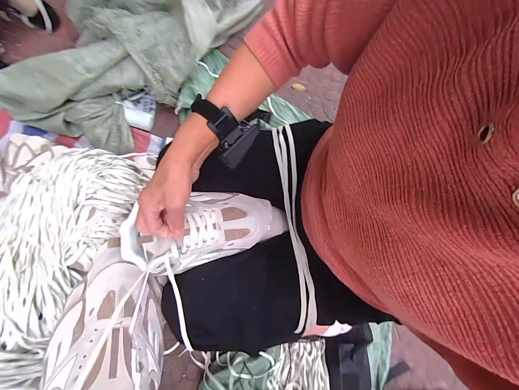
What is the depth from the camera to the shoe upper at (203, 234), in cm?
43.3
